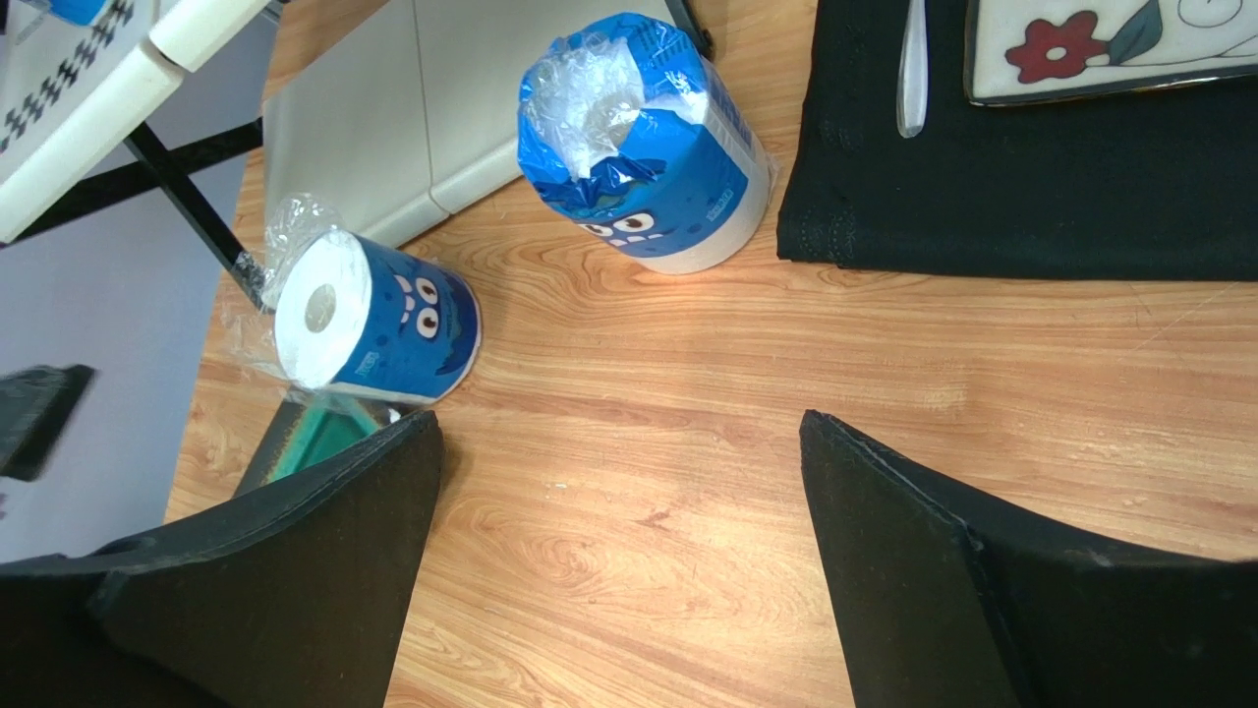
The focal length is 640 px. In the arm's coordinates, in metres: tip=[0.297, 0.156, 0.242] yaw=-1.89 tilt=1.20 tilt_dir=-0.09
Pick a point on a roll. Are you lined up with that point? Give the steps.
Roll: at (377, 313)
Going straight down, the gripper lands at: (836, 475)
Error right in the image ≈ -0.258 m
Error up in the image ≈ 0.108 m
Image right, in the arm's axes = (cos(yaw), sin(yaw)) = (cos(-1.89), sin(-1.89)) = (-0.314, -0.949)
Image up, in the arm's axes = (-sin(yaw), cos(yaw)) = (0.949, -0.314)
Move = error right × image right + error up × image up = -0.258 × (-0.314, -0.949) + 0.108 × (0.949, -0.314) = (0.184, 0.211) m
Target = tip + move = (0.297, 0.156) + (0.184, 0.211) = (0.481, 0.367) m
Length of the move = √(0.184² + 0.211²) = 0.280 m
Lined up (within 0.02 m)? 0.280 ≥ 0.02, so no
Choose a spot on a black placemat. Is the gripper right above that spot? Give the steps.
Black placemat: at (1098, 188)
Going straight down, the gripper lands at: (836, 475)
Error right in the image ≈ 0.134 m
Error up in the image ≈ 0.124 m
Image right, in the arm's axes = (cos(yaw), sin(yaw)) = (cos(-1.89), sin(-1.89)) = (-0.314, -0.949)
Image up, in the arm's axes = (-sin(yaw), cos(yaw)) = (0.949, -0.314)
Move = error right × image right + error up × image up = 0.134 × (-0.314, -0.949) + 0.124 × (0.949, -0.314) = (0.076, -0.166) m
Target = tip + move = (0.297, 0.156) + (0.076, -0.166) = (0.373, -0.010) m
Length of the move = √(0.076² + (-0.166)²) = 0.183 m
Lined up (within 0.02 m)? 0.183 ≥ 0.02, so no
